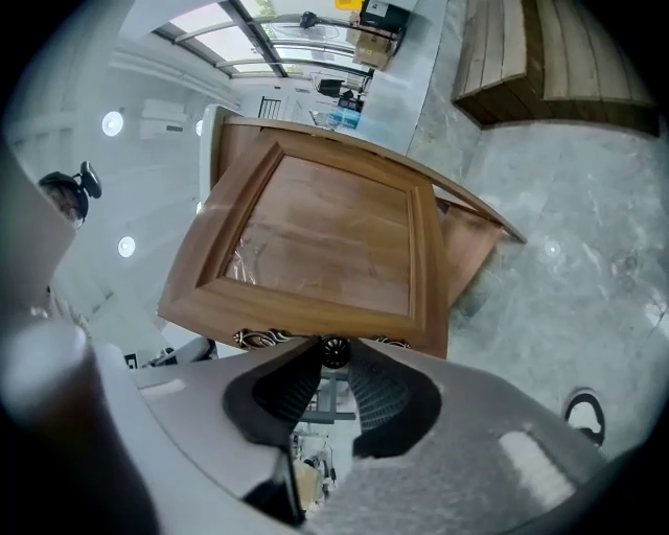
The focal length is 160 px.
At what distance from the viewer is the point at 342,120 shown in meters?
3.594
